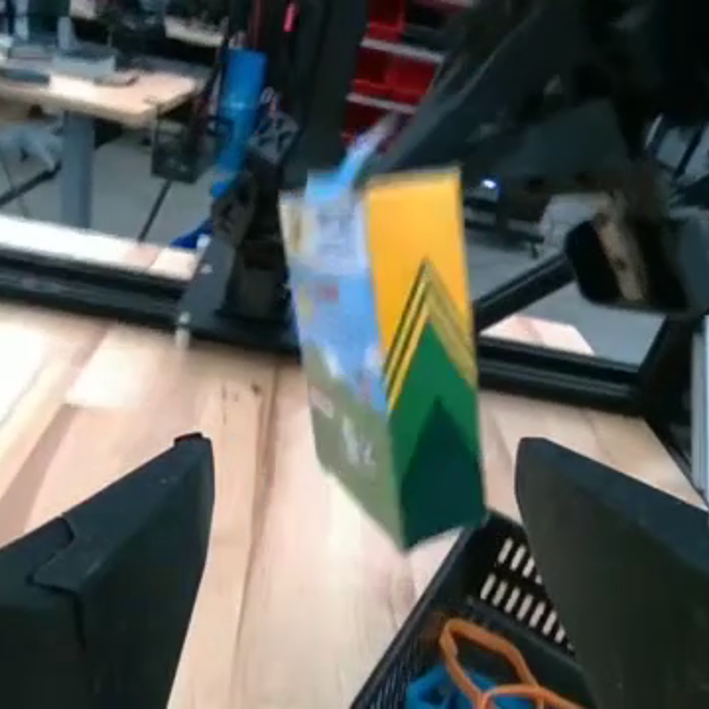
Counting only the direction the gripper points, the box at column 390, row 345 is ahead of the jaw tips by 53 mm.
